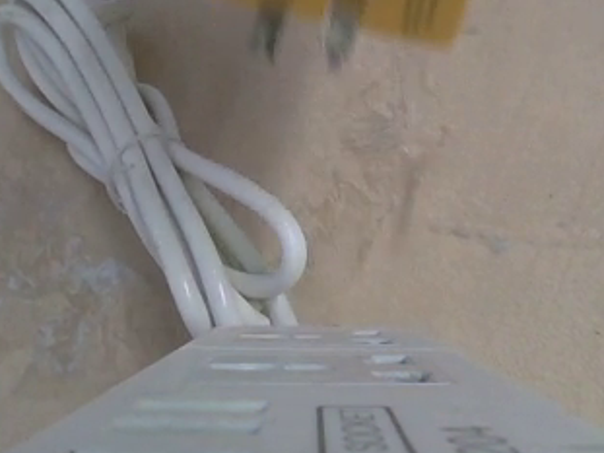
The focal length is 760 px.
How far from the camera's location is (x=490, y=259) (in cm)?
24.4

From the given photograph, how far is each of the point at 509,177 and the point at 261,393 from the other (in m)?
0.180

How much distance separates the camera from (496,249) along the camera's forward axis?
24.5cm

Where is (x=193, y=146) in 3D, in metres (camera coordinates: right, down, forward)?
(-0.040, -0.029, 0.279)

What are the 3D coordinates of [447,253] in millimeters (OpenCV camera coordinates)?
(47, 9, 246)

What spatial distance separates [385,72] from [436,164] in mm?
44

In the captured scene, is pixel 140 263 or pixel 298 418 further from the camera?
pixel 140 263

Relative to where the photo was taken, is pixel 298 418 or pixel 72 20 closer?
pixel 298 418

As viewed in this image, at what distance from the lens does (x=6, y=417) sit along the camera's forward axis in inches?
9.54

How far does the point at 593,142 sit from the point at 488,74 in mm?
45

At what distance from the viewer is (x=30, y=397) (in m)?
0.244

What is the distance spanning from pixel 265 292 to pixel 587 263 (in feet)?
0.337

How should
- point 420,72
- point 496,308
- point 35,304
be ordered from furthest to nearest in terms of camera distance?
point 420,72 > point 35,304 > point 496,308

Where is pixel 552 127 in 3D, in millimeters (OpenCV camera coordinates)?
(87, -35, 262)

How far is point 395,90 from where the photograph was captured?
0.278 m

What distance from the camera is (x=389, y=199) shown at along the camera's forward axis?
0.847 feet

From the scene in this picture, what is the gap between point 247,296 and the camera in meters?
0.222

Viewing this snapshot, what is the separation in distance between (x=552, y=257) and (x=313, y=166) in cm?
8.6

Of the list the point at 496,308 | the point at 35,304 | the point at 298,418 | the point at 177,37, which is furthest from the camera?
the point at 177,37

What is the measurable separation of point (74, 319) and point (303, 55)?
0.129 meters

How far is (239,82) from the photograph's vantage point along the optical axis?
0.289 metres

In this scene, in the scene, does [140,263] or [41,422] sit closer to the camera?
[41,422]

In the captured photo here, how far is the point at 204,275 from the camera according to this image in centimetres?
21.2
